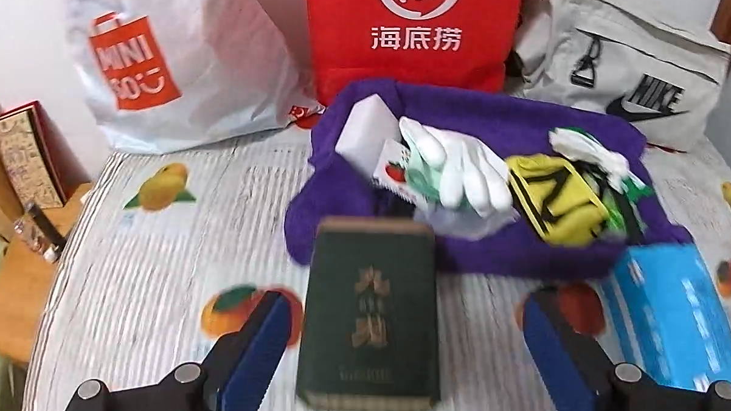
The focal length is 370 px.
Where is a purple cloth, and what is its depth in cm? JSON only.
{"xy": [474, 245], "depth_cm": 27.4}
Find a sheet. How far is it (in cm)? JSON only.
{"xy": [169, 263], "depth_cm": 27.6}
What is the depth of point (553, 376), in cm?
8.6
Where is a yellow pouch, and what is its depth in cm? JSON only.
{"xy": [553, 202], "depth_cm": 32.5}
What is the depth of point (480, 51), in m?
0.393
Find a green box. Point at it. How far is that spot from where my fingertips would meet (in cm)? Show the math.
Where the fingertips would meet: pixel (407, 296), depth ≈ 13.1 cm
Green box: pixel (367, 317), depth ≈ 20.3 cm
Ahead = object depth − fingertip depth = 20.3 − 13.1 = 7.2 cm
Right of the fingertips ≈ -2.2 cm
Down from the fingertips ≈ 3.2 cm
Total distance = √(ahead² + right² + down²) = √(7.2² + (-2.2)² + 3.2²) = 8.2 cm
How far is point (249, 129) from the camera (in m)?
0.364
